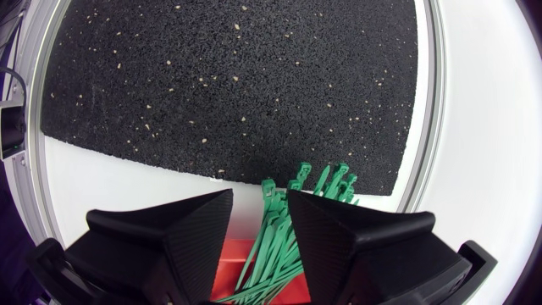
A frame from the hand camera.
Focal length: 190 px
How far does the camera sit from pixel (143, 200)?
Roughly 7.6in.
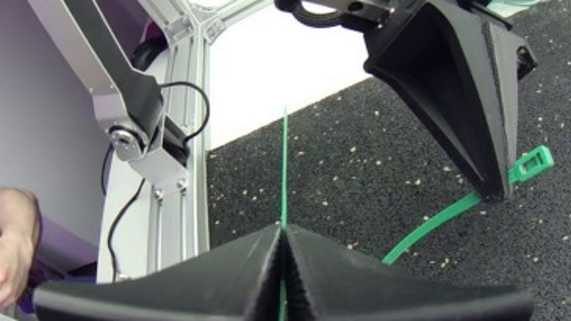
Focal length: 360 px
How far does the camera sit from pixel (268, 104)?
Roughly 20.1in.
